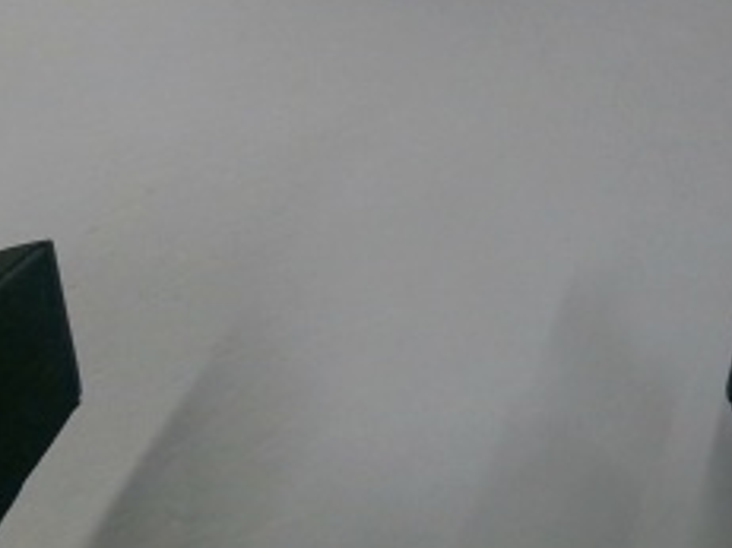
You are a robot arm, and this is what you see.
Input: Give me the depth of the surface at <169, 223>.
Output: The depth is 14.2 centimeters.
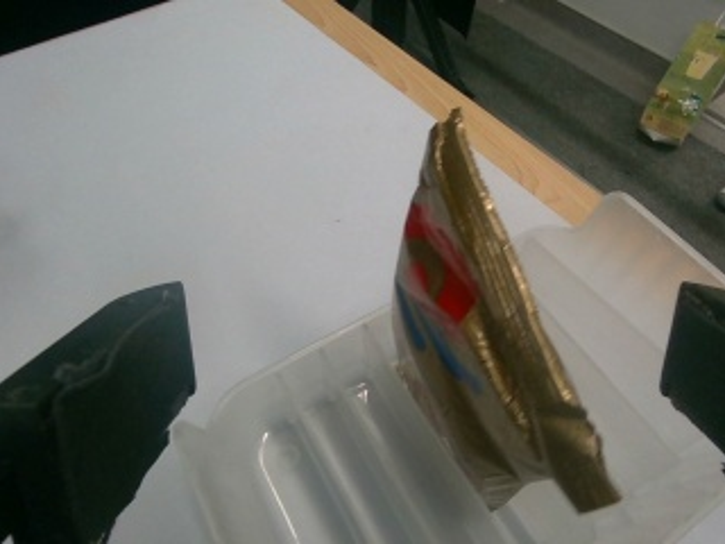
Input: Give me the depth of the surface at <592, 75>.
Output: The depth is 147.0 centimeters.
